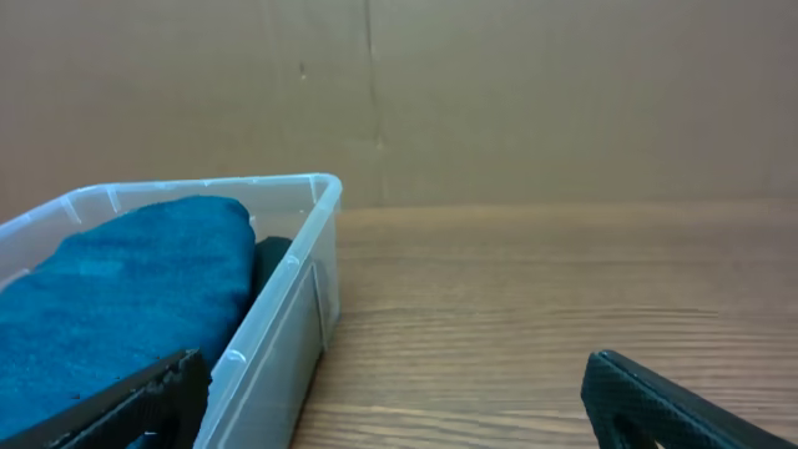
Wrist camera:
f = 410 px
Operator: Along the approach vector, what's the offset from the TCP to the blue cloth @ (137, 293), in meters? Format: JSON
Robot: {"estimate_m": 0.150}
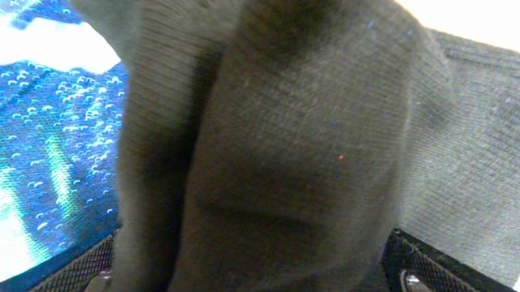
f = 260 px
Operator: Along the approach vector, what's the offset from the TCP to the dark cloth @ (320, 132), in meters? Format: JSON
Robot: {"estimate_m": 0.005}
